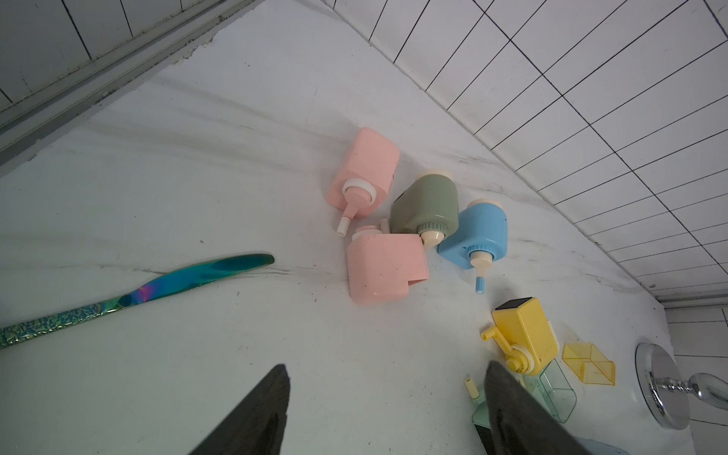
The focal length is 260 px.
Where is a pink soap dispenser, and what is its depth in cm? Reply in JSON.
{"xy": [357, 193], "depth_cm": 25.2}
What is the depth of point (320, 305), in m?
0.27
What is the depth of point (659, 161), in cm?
45.2
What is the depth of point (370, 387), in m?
0.26
